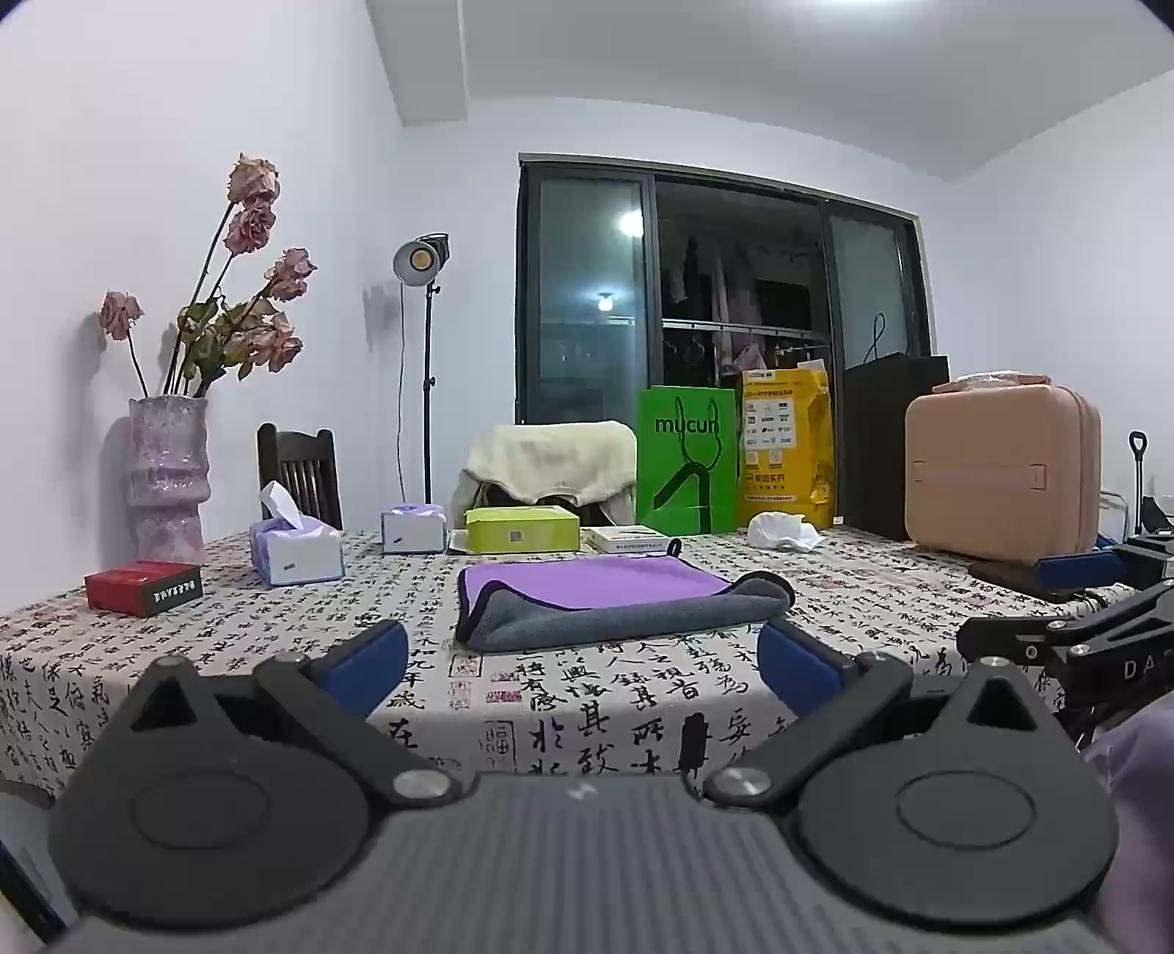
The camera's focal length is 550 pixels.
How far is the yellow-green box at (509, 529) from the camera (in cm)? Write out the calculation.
True size ≈ 16.7 cm
Endpoints: (467, 529), (579, 529)
Size in the image = 579 - 467 = 112 px
Depth = focal length * true size / size in the image = 550 * 16.7 / 112 = 82.0 cm
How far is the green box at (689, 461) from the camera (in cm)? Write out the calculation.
True size ≈ 18.7 cm
Endpoints: (637, 461), (737, 461)
Size in the image = 737 - 637 = 100 px
Depth = focal length * true size / size in the image = 550 * 18.7 / 100 = 102.8 cm
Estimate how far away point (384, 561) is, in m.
0.733
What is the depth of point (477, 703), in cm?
30.7
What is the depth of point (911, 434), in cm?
73.0
